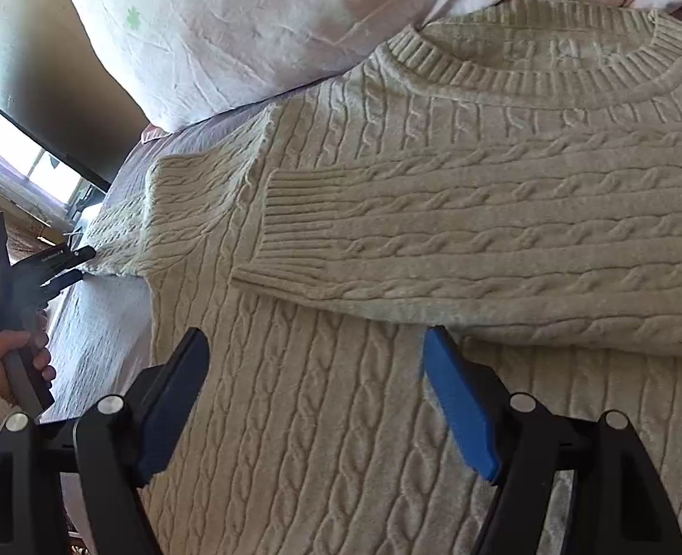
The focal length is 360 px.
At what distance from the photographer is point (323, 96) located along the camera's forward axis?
234 millimetres

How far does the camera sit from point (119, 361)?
237 millimetres

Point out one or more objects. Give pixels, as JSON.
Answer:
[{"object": "cream cable-knit sweater", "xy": [435, 271]}]

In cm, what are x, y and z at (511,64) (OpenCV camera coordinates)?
(9.9, -11.7, 15.9)

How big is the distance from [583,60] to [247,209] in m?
0.225

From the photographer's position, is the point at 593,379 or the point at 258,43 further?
the point at 258,43

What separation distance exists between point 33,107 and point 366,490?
0.987 meters

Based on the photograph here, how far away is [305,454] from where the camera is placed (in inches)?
5.07

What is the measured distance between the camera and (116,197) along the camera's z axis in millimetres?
421

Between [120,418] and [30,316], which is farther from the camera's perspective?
[30,316]

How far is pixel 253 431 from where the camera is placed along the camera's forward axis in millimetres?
145

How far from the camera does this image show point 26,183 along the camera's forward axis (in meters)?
1.871

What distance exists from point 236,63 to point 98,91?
2.065 feet

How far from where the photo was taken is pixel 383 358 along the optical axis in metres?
0.133

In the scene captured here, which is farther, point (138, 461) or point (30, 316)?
point (30, 316)

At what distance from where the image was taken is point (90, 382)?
24.9cm

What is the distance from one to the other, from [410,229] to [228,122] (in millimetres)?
242

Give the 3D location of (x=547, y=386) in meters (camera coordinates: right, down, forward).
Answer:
(0.067, 0.036, 0.099)
